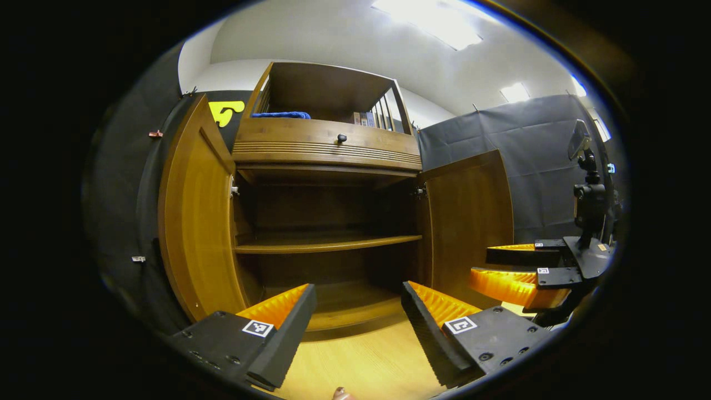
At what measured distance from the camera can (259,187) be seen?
0.65 m

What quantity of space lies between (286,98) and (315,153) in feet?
1.98

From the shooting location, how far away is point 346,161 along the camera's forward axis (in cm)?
41.3

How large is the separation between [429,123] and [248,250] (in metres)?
2.39

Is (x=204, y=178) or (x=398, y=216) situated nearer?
(x=204, y=178)

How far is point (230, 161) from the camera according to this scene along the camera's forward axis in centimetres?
30.0

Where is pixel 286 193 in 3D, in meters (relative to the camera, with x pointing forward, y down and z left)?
(0.686, -0.042, 0.278)

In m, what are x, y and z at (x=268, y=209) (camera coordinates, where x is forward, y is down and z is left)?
(0.661, 0.032, 0.351)

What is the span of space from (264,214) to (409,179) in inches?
22.43

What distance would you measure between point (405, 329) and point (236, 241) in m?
0.54

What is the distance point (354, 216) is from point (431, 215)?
36.8cm

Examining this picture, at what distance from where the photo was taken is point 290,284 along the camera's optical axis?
2.201 feet

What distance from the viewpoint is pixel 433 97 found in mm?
2103

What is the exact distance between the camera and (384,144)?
1.516ft

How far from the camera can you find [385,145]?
0.46 meters

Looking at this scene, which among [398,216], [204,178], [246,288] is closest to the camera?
[204,178]

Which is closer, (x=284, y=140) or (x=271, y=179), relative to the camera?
(x=284, y=140)

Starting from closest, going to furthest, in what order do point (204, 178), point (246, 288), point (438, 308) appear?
point (438, 308) → point (204, 178) → point (246, 288)

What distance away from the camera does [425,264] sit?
463mm

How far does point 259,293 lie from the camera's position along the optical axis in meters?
0.48

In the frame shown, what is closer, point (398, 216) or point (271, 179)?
point (271, 179)

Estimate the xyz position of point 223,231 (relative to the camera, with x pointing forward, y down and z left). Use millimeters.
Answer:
(284, 67, 264)

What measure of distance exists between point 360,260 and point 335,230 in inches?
7.81
